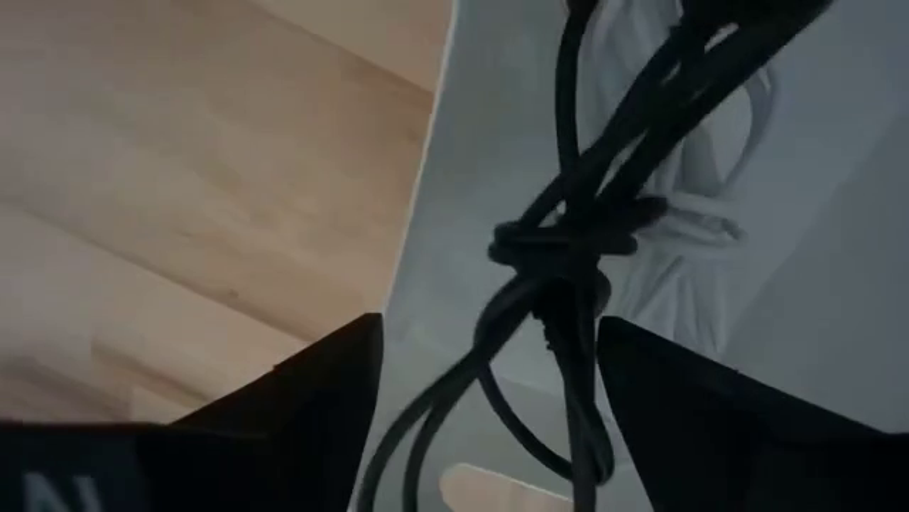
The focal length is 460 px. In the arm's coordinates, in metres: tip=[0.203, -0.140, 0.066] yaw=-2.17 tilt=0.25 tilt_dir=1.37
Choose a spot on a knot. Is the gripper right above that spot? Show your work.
Knot: pixel (557, 253)
Spot straight below the gripper: (530, 225)
Gap right in the image: about 0.011 m
Gap up in the image: about 0.015 m (measured in the arm's xy plane; from this camera angle, the point appears below the landing spot)
Image right, in the arm's axes = (cos(yaw), sin(yaw)) = (cos(-2.17), sin(-2.17)) = (-0.564, -0.826)
Image up, in the arm's axes = (-sin(yaw), cos(yaw)) = (0.826, -0.564)
Move = gap right * image right + gap up * image up = 0.011 * (-0.564, -0.826) + 0.015 * (0.826, -0.564) = (0.006, -0.018) m
New position = tip + move = (0.203, -0.140) + (0.006, -0.018) = (0.209, -0.158) m
Length of the move = sqrt(0.006^2 + (-0.018)^2) = 0.019 m
Lined up (within 0.02 m)? 0.019 < 0.02, so yes
